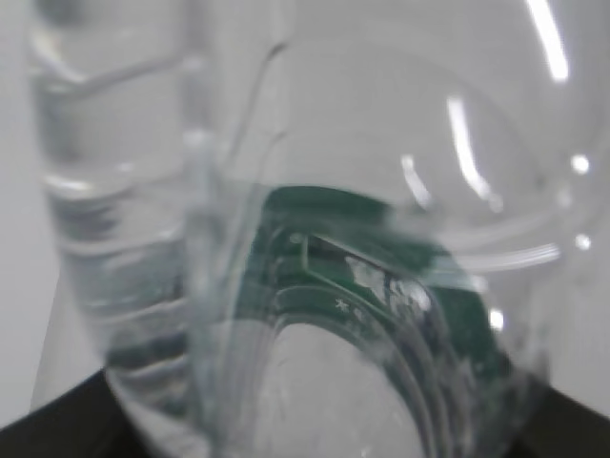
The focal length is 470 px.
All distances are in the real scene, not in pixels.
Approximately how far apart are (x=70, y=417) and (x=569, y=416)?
0.236 ft

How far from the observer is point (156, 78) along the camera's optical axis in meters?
0.329

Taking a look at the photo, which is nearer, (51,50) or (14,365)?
(51,50)

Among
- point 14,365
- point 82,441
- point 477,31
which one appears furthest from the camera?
point 14,365

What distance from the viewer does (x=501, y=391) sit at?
0.077 meters

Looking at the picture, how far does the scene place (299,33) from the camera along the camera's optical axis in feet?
1.075

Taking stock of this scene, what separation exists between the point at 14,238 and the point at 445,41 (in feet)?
1.172

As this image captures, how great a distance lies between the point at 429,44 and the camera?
1.074 feet

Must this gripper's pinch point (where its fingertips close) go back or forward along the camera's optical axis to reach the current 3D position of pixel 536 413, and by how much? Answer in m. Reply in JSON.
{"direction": "back", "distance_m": 0.052}

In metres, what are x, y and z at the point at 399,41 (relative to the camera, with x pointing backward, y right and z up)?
(-0.327, 0.065, 0.118)

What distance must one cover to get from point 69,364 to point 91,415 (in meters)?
0.412

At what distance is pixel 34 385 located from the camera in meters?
0.417

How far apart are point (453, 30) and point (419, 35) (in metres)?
0.023

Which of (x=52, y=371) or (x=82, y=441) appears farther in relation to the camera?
(x=52, y=371)

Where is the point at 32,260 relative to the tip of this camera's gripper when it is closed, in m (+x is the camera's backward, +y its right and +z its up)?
(-0.276, -0.229, -0.015)

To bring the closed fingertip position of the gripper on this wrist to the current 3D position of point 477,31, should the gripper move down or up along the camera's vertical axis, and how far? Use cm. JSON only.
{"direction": "up", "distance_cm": 15.0}

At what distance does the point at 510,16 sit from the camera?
0.323 m

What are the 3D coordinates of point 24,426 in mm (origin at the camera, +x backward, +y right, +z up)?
(-66, -39, -30)

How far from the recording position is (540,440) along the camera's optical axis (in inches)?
2.42

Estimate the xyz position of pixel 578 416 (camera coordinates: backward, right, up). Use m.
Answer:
(-0.068, 0.039, -0.030)

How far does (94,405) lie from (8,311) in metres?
0.361

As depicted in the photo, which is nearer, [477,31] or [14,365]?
[477,31]

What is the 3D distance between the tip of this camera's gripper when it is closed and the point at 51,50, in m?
0.303

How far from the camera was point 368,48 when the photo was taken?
326mm

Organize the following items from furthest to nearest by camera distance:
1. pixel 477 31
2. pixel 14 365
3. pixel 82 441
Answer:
1. pixel 14 365
2. pixel 477 31
3. pixel 82 441

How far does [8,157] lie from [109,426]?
1.174 ft

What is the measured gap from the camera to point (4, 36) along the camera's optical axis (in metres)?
0.342
